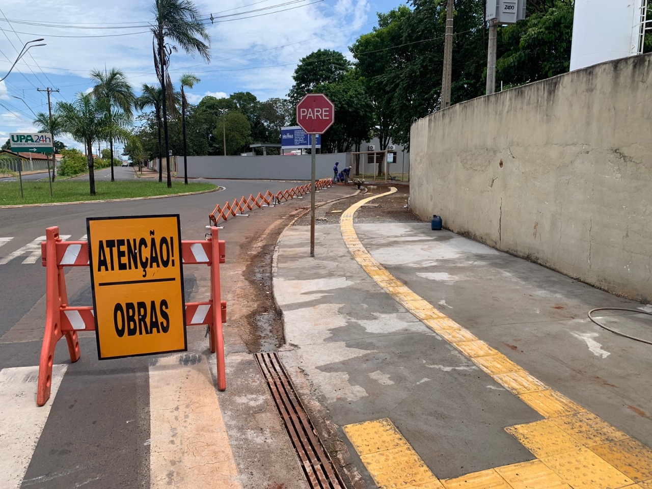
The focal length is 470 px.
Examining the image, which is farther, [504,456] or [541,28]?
[541,28]

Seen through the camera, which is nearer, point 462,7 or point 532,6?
point 532,6

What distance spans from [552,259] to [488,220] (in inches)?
87.5

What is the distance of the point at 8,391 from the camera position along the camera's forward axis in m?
3.89

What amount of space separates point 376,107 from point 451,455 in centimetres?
4759

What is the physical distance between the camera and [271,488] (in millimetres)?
2797

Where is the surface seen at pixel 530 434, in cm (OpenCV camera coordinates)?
(140, 130, 325)

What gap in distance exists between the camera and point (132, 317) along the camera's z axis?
414cm

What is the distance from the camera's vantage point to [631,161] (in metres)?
6.03

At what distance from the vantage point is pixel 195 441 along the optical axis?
3.23 metres

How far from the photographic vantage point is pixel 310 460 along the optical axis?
306 cm

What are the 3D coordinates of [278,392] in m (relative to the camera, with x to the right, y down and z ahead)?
(-0.39, 1.23, 3.92)

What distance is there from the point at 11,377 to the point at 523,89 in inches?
330

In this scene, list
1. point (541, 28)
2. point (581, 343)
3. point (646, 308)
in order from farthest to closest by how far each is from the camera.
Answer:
1. point (541, 28)
2. point (646, 308)
3. point (581, 343)

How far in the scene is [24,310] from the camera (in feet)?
19.8

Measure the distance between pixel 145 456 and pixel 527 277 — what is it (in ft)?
19.6

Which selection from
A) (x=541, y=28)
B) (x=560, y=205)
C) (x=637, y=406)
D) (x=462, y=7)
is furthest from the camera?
(x=462, y=7)

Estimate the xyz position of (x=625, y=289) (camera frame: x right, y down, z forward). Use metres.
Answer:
(3.88, 0.58, 6.16)

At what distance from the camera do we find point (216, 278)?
4.34 meters

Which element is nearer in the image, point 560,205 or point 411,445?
point 411,445

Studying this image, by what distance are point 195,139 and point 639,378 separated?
64.7 m

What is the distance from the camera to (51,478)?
113 inches

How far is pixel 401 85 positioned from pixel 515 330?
26.2 metres
